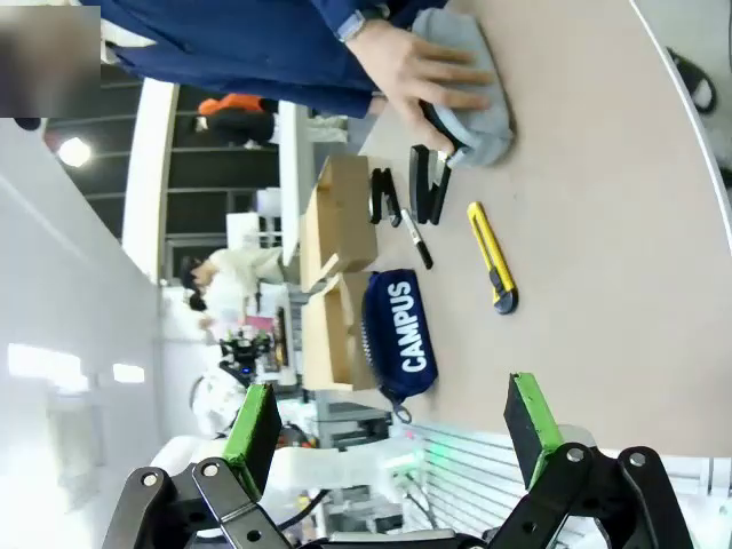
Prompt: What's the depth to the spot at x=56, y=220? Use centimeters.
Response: 242 cm.

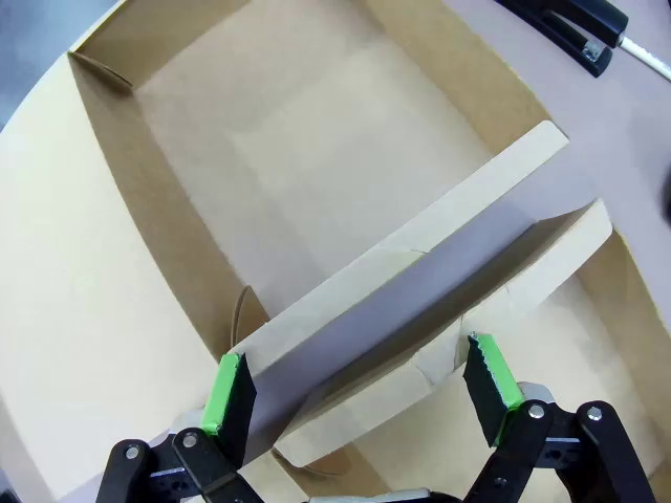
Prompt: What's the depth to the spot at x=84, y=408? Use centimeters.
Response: 16 cm.

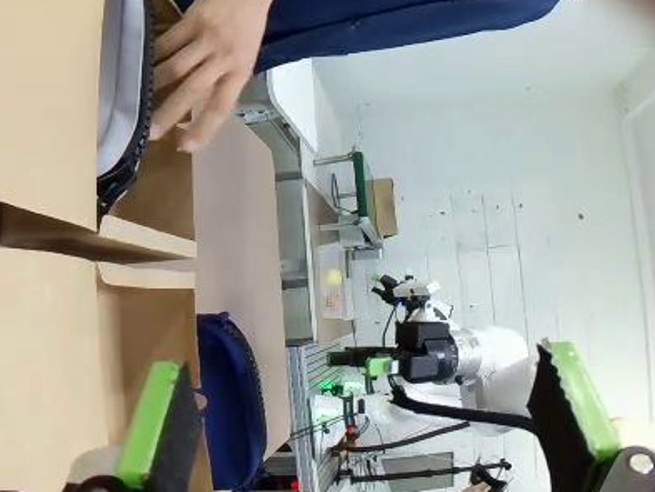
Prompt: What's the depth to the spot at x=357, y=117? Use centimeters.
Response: 388 cm.

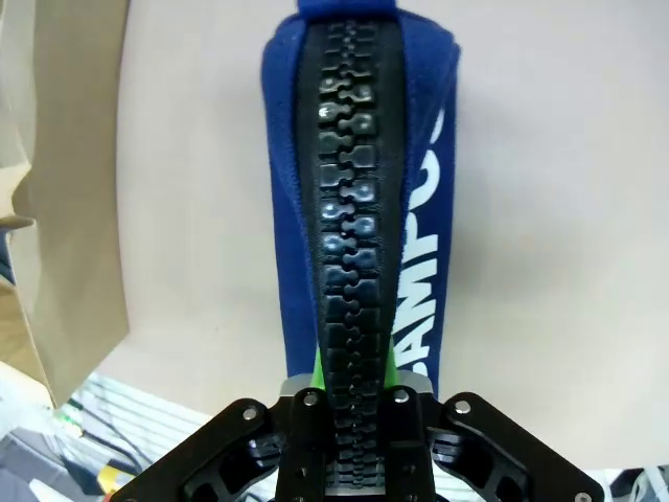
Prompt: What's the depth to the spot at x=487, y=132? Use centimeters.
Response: 16 cm.

